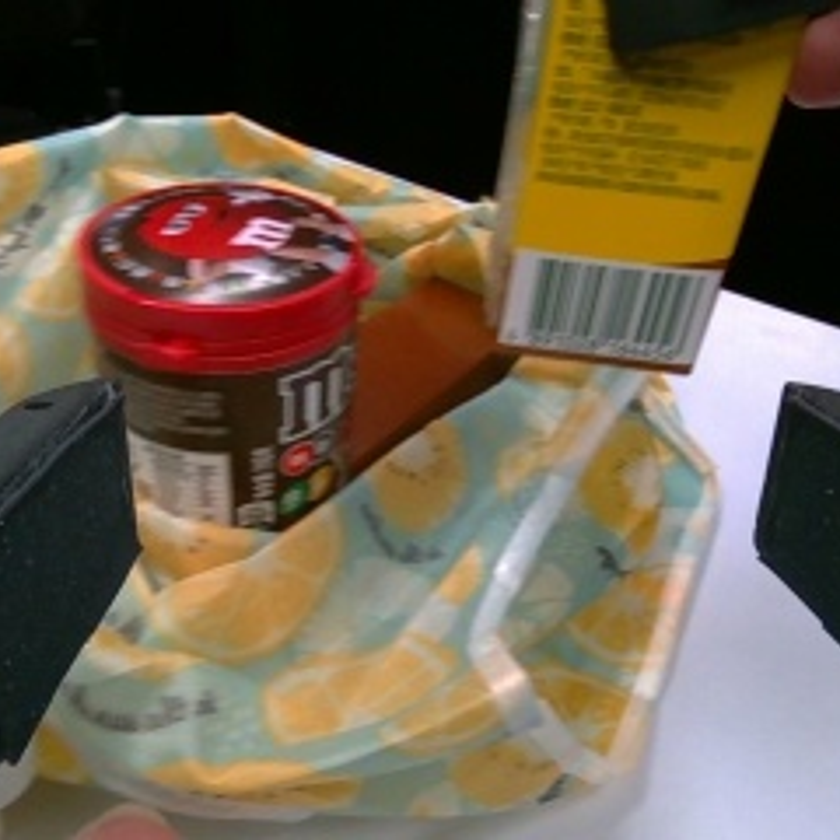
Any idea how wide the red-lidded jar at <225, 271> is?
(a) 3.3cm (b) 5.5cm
(b) 5.5cm
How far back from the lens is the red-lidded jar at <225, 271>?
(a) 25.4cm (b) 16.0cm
(b) 16.0cm
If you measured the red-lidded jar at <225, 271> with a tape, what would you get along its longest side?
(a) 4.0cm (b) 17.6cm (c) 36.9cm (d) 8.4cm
(d) 8.4cm
